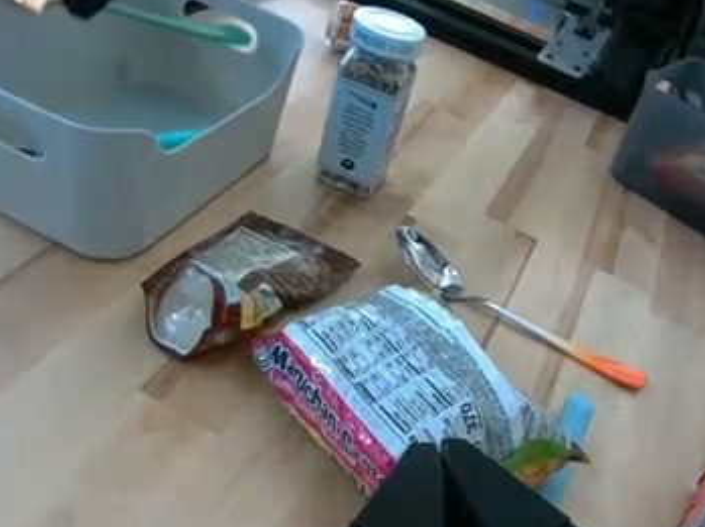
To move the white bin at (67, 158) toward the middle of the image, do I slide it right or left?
right
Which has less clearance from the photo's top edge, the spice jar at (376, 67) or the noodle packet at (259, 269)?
the spice jar
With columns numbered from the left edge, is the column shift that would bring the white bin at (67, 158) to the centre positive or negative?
positive
